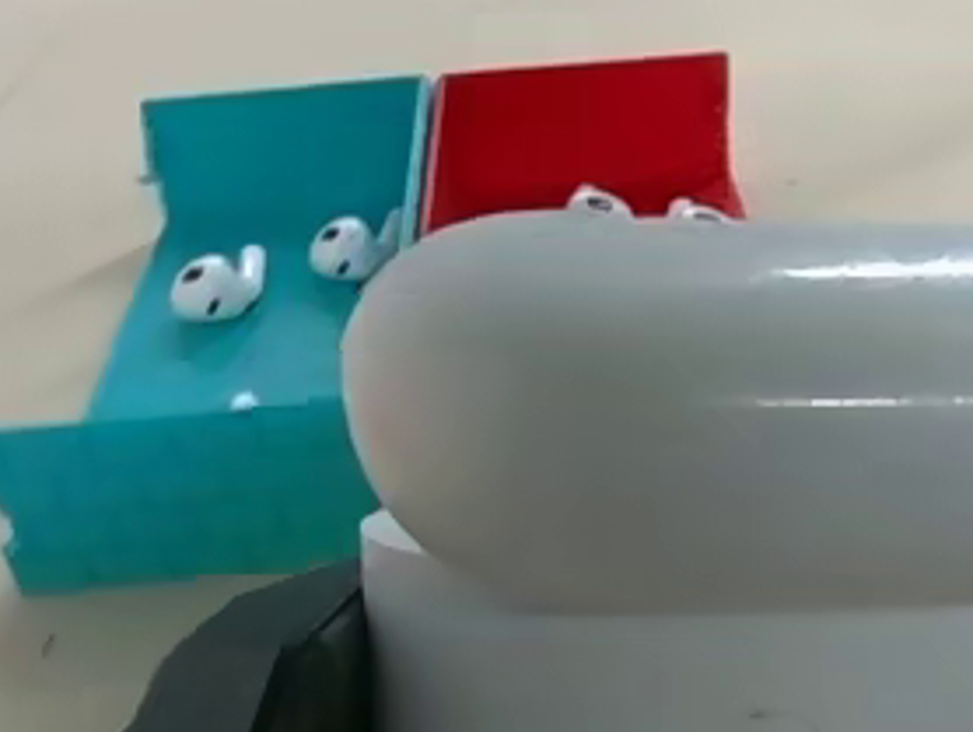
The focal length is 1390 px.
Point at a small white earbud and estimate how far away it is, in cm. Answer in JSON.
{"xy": [211, 288], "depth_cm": 33.7}
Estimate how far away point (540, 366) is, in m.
0.076
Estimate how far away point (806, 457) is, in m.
0.076
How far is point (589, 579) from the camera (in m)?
0.081
